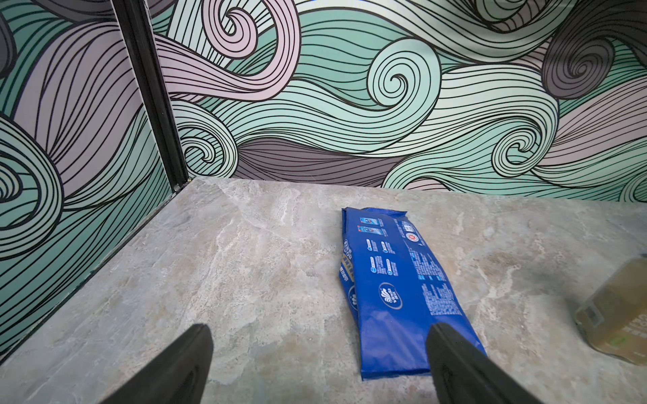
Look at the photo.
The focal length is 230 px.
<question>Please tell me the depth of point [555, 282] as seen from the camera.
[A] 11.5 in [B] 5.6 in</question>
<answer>A</answer>
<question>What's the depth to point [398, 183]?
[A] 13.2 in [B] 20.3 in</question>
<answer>B</answer>
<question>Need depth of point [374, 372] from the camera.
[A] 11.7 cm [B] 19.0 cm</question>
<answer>B</answer>
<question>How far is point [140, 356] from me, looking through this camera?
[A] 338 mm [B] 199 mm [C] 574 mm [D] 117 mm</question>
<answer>B</answer>
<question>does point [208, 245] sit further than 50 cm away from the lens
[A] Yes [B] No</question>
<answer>B</answer>
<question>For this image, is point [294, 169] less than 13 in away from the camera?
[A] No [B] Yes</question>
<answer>A</answer>
